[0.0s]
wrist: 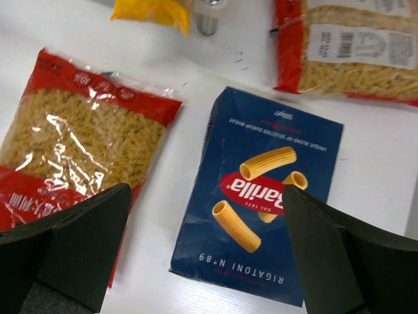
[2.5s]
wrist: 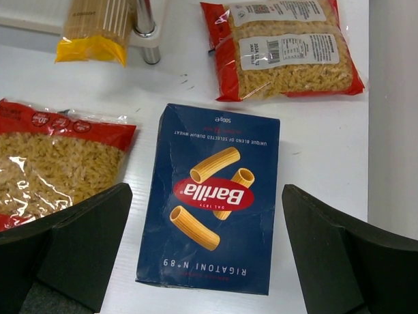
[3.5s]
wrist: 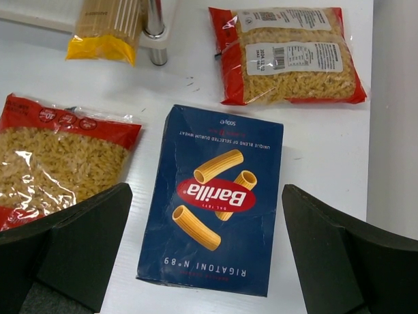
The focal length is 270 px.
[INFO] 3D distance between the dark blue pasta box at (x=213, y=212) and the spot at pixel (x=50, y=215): 0.21 m
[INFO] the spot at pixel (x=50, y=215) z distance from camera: 0.10 m
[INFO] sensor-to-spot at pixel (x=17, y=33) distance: 0.40 m
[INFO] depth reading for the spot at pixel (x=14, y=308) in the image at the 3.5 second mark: 0.07 m
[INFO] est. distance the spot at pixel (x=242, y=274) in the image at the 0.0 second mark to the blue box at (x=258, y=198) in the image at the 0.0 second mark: 0.08 m
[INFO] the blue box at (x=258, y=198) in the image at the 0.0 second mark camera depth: 0.27 m
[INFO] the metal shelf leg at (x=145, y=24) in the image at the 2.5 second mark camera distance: 0.32 m
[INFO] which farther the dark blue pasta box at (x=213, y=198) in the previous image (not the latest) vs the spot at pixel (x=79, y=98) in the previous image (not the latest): the spot at pixel (x=79, y=98) in the previous image (not the latest)
